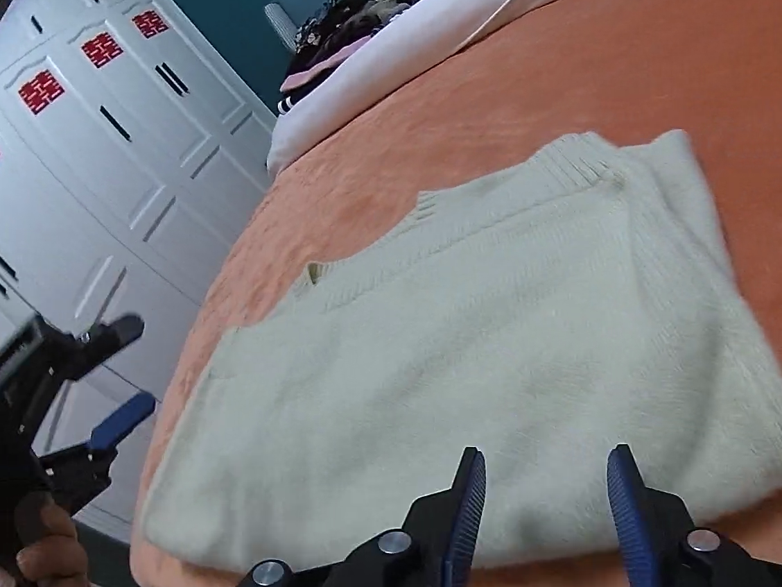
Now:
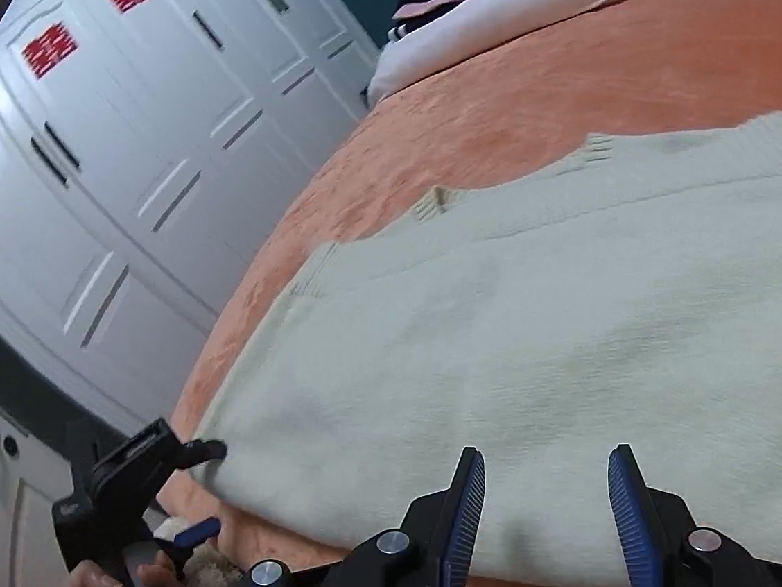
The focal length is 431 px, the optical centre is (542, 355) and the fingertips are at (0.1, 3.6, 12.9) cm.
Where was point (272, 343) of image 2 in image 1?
[198, 422]
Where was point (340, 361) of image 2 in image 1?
[242, 427]
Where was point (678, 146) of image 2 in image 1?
[486, 189]
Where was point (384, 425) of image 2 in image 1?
[270, 470]
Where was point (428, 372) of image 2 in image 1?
[295, 423]
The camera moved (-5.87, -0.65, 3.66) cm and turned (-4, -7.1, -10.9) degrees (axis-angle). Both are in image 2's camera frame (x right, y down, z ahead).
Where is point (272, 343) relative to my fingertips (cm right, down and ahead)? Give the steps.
Same point in image 1: (198, 422)
Lens distortion: too large to triangulate
Estimated depth ~ 28.1 cm
Right of the camera ~ -20.5 cm
Down from the camera ~ -0.9 cm
Offset = (right, down, depth) - fingertips = (-20.5, -0.9, 28.1) - (0.1, 3.6, 12.9) = (-20.6, -4.5, 15.2) cm
If I closed now, would that point be between the fingertips? no
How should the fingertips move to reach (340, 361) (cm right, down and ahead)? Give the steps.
Same point in image 1: (242, 427)
Lens distortion: too large to triangulate
Estimated depth ~ 22.4 cm
Right of the camera ~ -11.4 cm
Down from the camera ~ 0.3 cm
Offset = (right, down, depth) - fingertips = (-11.4, 0.3, 22.4) - (0.1, 3.6, 12.9) = (-11.5, -3.3, 9.5) cm
If I closed now, would that point be between the fingertips? no
